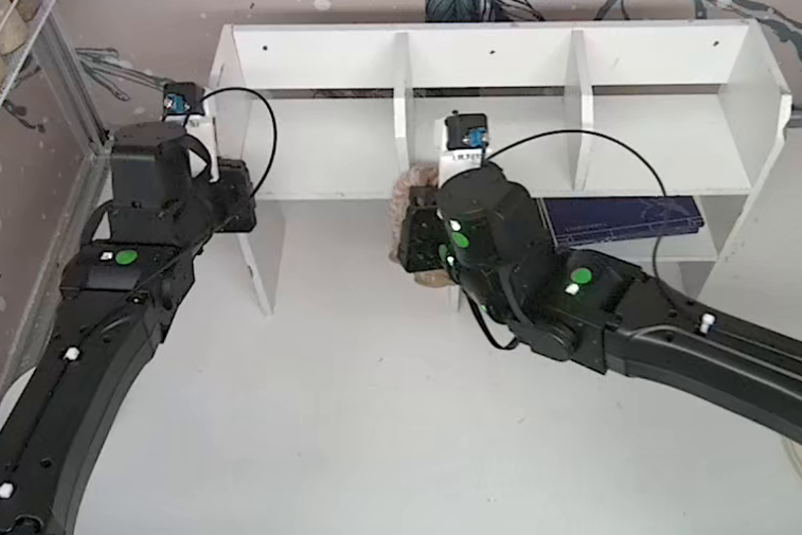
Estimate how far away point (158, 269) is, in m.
0.571
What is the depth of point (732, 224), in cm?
87.9
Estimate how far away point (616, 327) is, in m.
0.540
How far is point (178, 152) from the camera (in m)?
0.624
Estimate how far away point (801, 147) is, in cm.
121.9
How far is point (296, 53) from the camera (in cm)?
84.9
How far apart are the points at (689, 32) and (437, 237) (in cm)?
38.2
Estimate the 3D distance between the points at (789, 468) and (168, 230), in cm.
73.3
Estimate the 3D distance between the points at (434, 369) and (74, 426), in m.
0.555
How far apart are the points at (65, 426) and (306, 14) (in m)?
0.784
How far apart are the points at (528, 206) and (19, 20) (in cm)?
64.9
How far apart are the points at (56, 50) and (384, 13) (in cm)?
48.3
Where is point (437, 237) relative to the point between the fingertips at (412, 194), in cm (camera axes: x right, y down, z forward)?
2.3, 3.8, -10.3
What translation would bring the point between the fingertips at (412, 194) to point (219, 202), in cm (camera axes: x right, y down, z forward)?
-17.9, 0.7, -6.8
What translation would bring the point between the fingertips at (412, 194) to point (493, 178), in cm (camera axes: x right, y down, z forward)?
6.5, -1.3, -19.7
